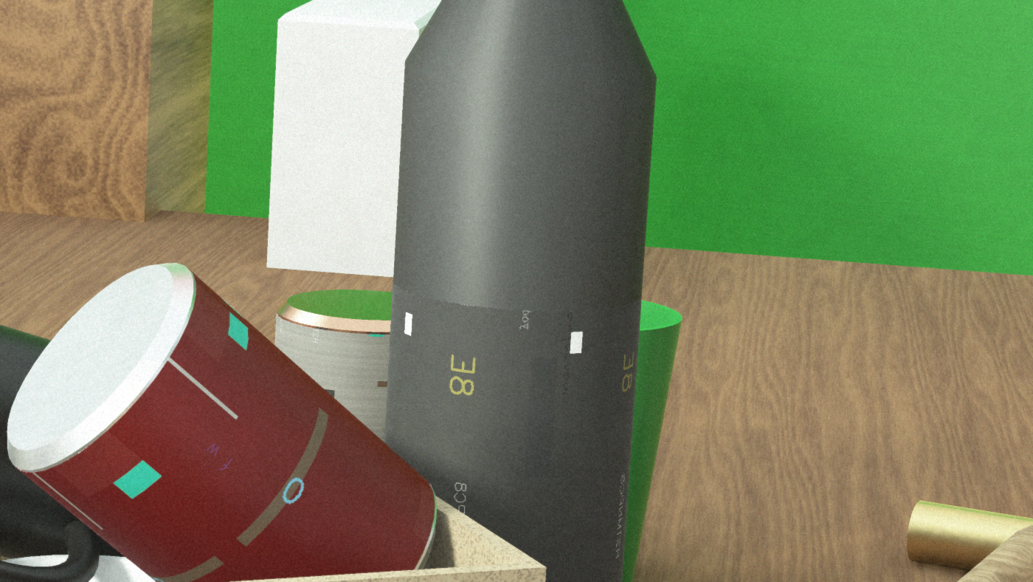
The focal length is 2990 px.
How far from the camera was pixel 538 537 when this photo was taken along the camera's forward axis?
103.0 cm

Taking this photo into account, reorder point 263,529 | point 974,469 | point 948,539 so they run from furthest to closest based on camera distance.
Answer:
point 974,469
point 948,539
point 263,529

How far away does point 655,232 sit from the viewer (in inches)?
129.97

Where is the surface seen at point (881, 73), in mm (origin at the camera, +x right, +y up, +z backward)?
(389, 231, -3187)

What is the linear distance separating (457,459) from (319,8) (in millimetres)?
968

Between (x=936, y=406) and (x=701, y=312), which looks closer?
(x=936, y=406)

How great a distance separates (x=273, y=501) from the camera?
32.95 inches

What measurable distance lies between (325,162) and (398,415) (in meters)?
0.888

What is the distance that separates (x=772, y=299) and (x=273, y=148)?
13.24 inches

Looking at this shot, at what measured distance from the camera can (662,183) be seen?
10.794 feet

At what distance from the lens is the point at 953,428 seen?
5.214ft

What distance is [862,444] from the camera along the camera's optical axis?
60.50 inches

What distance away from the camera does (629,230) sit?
3.378 feet

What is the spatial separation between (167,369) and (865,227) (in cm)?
244.8

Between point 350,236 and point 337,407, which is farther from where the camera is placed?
point 350,236

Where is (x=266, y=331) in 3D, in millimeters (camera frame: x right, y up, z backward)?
(-145, -23, -1732)

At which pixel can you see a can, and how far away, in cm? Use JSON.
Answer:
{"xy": [209, 444], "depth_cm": 82.6}

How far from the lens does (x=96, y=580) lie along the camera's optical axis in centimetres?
95.0
